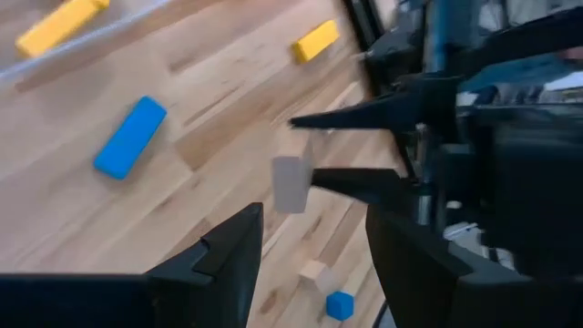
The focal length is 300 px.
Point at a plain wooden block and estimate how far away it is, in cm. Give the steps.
Pixel: (316, 273)
Edge pixels: (310, 287), (329, 269)
Apparent size = sqrt((329 - 310)^2 + (287 - 269)^2) = 26 px
True size ≈ 3.7 cm
Depth = focal length * true size / apparent size = 300 * 3.7 / 26 = 42.7 cm
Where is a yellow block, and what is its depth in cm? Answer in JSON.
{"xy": [59, 25], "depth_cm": 21.1}
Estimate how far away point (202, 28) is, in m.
0.322
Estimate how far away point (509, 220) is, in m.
0.119
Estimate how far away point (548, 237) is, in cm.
11.3
